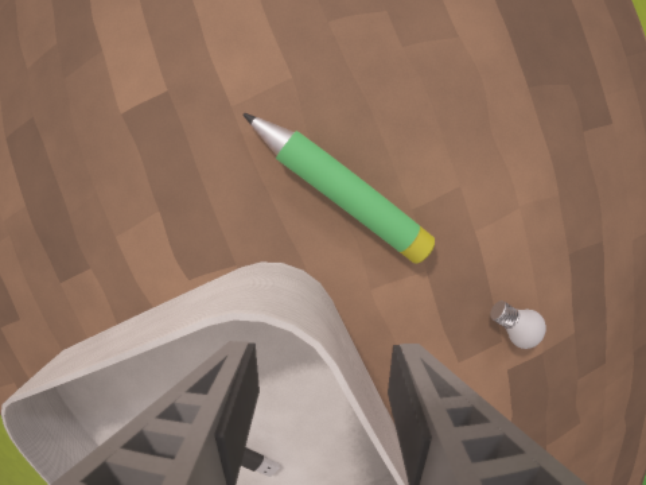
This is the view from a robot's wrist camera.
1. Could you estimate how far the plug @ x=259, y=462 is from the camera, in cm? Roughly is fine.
20 centimeters
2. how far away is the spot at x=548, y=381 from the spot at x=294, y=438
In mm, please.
172 millimeters
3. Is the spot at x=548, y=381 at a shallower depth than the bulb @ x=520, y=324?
no
